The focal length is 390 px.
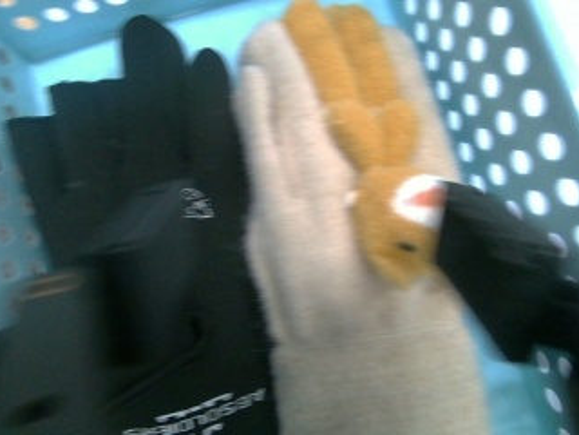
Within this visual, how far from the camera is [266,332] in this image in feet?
0.517

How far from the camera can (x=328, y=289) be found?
0.420ft

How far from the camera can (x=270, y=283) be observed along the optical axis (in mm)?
143

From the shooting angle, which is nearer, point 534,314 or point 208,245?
point 534,314

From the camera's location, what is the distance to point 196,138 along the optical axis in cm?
16.6

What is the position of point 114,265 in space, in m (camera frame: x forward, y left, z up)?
(0.074, 0.033, -0.009)

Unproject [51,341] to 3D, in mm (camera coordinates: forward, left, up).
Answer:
(59, 36, -19)

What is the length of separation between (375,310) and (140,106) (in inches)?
4.93

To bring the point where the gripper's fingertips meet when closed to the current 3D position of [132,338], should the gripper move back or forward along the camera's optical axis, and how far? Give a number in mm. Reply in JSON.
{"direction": "back", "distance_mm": 31}

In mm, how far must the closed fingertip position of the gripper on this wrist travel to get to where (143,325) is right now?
52

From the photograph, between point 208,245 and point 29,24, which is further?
point 29,24

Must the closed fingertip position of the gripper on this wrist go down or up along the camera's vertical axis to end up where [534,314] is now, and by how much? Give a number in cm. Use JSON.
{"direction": "down", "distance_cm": 2.2}

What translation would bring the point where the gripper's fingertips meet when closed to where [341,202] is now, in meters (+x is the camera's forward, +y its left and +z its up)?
(0.029, -0.014, 0.001)

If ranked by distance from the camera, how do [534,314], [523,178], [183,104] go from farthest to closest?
[183,104], [523,178], [534,314]

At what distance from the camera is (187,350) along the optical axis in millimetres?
145

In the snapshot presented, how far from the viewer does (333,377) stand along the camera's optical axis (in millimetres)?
134

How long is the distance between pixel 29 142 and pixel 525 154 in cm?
19.5

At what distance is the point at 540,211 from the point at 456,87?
62 mm

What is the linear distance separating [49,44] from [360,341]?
20.8cm

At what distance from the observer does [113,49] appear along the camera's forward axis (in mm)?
205

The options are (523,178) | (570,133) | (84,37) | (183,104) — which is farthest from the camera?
(84,37)

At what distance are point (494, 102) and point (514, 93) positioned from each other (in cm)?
1.0

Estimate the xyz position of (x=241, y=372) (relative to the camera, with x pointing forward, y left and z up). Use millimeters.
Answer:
(149, 18, -59)

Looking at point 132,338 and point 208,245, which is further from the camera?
point 208,245

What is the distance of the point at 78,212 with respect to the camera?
157 mm

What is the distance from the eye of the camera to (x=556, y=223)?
129mm
